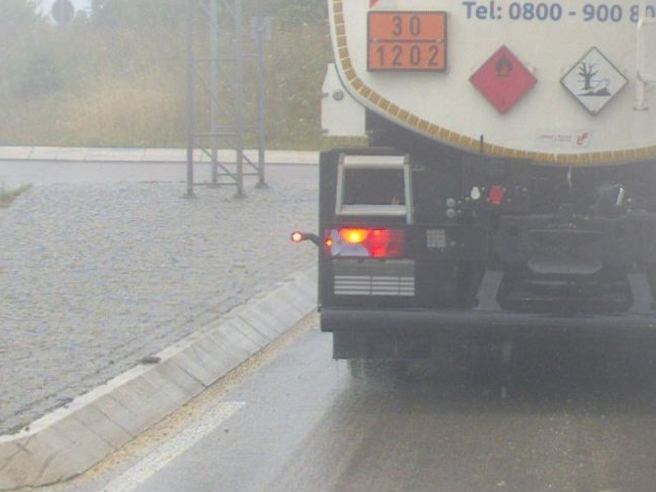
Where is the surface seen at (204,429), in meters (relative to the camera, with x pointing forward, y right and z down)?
(16.68, -0.58, 0.87)

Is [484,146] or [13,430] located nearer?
[13,430]

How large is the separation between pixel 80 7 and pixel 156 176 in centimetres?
73

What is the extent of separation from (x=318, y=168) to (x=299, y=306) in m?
2.88

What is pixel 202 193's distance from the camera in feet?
55.5

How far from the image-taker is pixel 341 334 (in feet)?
55.1

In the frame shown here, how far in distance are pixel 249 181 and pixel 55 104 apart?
3012 millimetres

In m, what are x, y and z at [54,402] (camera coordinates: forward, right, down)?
(13.92, -1.08, 0.62)

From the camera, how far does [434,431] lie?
16.9 m

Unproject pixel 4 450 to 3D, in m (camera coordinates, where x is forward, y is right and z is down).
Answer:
(13.90, -1.27, 0.80)

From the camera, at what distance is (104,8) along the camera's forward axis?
1397 cm

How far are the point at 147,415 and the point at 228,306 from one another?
21.2 inches

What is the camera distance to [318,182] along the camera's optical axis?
55.4ft

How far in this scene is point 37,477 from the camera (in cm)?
1386

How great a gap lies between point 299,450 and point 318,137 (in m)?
3.00

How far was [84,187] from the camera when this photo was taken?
13998mm

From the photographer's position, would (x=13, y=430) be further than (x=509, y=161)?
No

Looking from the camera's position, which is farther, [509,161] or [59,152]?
[509,161]

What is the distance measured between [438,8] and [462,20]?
0.15 m

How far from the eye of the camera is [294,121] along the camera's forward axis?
16863 millimetres

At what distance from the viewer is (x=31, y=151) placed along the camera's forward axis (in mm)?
13943
